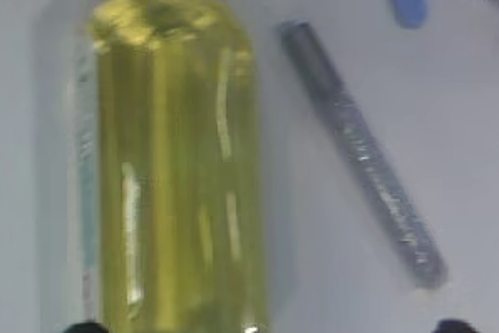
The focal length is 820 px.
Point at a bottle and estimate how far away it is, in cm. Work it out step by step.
Pixel: (169, 174)
Edge pixels: (79, 117), (258, 109)
Size in the image = √((258 - 79)² + (117 - 109)²) = 179 px
Physical size ≈ 6.2 cm
Depth = focal length × physical size / size in the image = 820 × 6.2 / 179 = 28.4 cm
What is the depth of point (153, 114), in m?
0.276
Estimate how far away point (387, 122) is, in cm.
36.3
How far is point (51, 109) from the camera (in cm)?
32.2
